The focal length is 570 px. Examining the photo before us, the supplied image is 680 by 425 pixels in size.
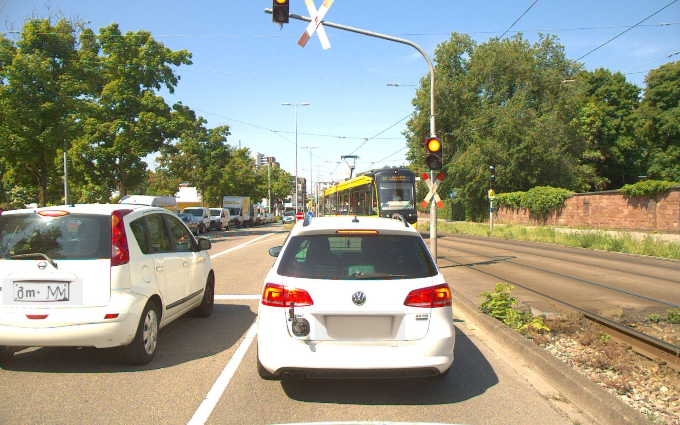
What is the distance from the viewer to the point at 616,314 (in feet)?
26.2

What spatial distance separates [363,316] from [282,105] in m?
45.6

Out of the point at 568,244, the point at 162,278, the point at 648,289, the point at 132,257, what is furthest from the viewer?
the point at 568,244

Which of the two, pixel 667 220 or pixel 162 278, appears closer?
pixel 162 278

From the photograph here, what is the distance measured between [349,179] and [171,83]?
12.8 meters

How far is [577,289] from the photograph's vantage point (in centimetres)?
967

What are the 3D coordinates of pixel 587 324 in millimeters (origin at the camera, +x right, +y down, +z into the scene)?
(3056, 1387, 7214)

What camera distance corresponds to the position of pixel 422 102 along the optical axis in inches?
2266

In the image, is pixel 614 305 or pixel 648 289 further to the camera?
pixel 648 289

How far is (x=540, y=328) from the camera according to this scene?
725cm

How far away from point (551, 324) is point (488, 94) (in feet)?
163

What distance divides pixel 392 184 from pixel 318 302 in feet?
84.5

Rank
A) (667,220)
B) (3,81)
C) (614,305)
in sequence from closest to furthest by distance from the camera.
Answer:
(614,305)
(3,81)
(667,220)

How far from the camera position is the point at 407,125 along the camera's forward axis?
59891 millimetres

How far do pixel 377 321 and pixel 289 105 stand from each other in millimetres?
45580

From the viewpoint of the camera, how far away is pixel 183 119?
3320 cm

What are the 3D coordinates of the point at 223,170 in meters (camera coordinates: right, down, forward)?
(-11.72, -3.49, 54.87)

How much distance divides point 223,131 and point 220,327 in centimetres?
5014

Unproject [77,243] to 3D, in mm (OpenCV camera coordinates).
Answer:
(-2658, 321, 5660)

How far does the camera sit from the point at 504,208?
49118 mm

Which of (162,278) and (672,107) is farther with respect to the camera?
(672,107)

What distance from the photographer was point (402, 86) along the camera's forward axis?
2083 centimetres

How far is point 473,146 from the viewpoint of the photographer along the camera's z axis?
5285 cm
